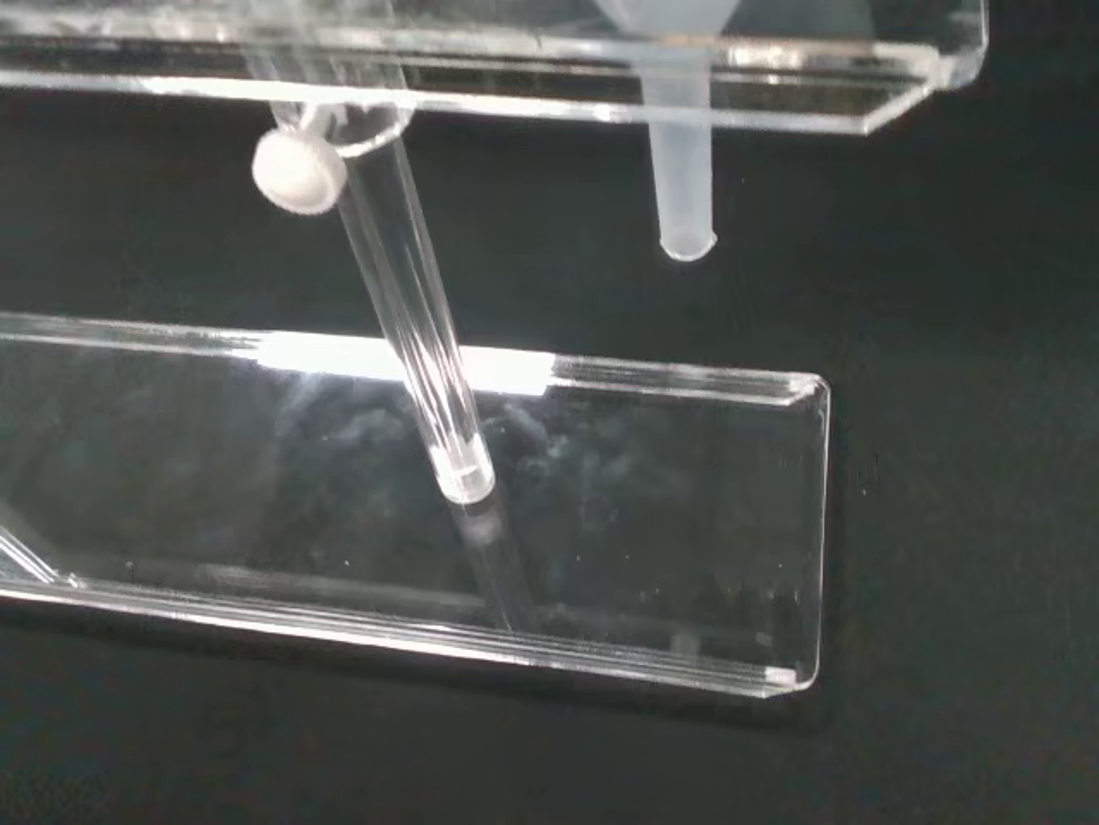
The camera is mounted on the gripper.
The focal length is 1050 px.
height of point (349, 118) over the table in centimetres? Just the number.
15
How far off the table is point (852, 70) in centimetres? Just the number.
18
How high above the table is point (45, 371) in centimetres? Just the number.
0
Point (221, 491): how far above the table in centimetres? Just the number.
0
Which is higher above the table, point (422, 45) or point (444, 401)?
point (422, 45)
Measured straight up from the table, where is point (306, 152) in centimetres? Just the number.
15
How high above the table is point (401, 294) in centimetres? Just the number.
9
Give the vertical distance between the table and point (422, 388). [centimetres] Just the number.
6
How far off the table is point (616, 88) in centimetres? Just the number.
17
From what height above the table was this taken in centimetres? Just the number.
26
